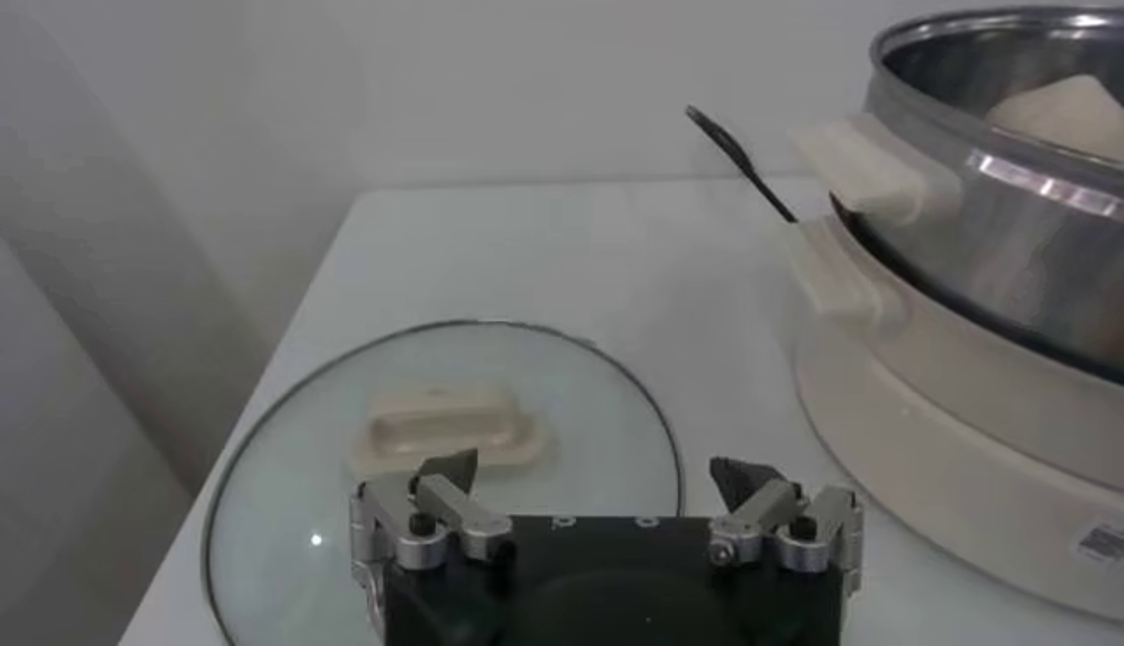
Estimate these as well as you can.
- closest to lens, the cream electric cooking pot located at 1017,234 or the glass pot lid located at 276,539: cream electric cooking pot
